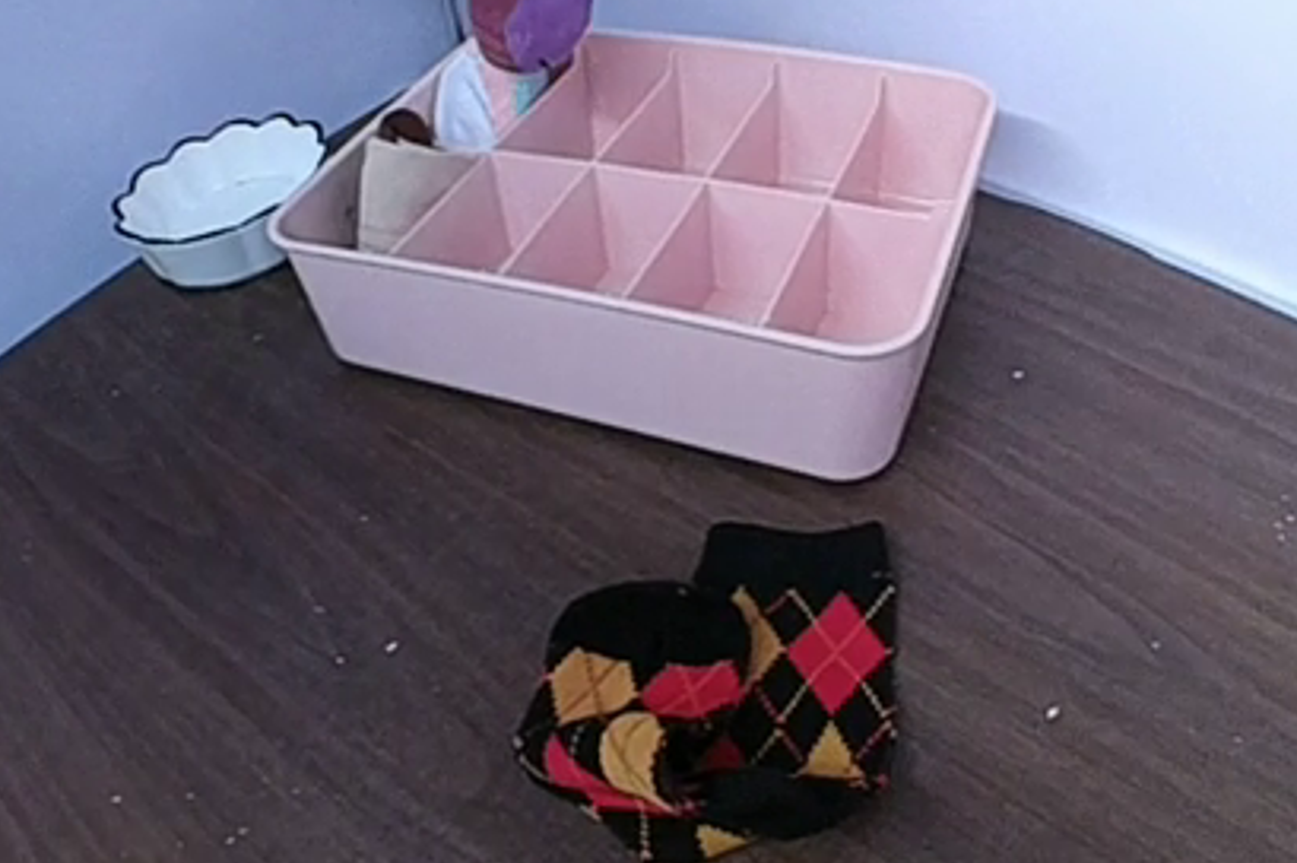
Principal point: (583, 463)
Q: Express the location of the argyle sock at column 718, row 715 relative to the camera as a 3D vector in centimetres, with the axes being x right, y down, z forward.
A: (4.6, 8.6, 35.7)
